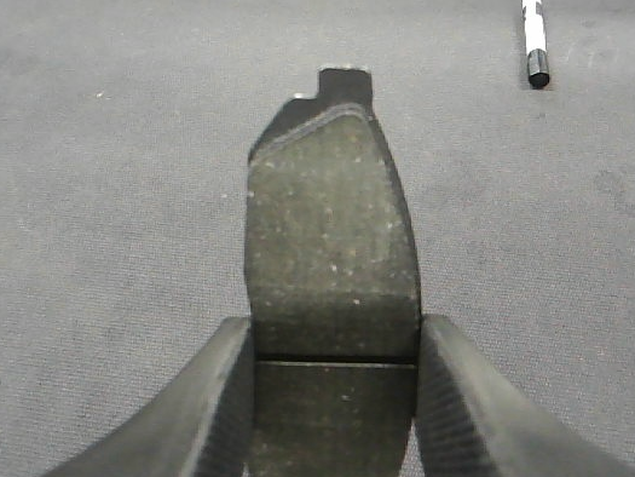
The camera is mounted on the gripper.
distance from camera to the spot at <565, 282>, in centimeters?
36.6 cm
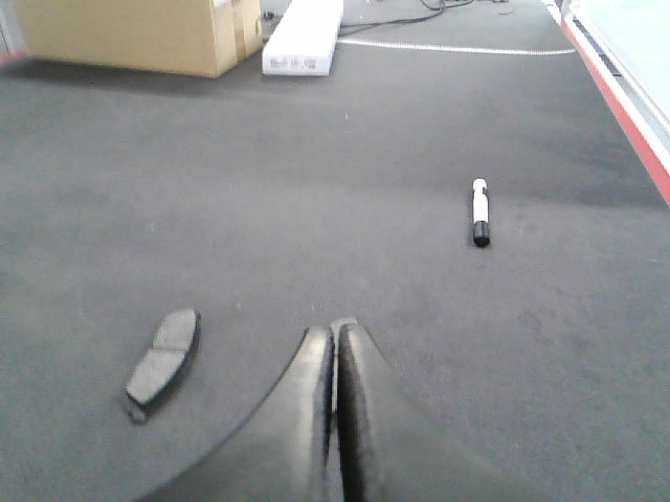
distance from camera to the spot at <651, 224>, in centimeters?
62.0 cm
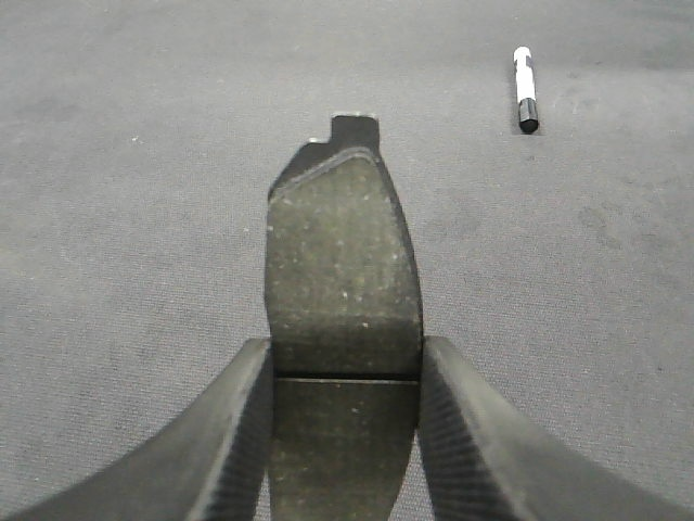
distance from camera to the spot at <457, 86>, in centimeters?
56.4 cm
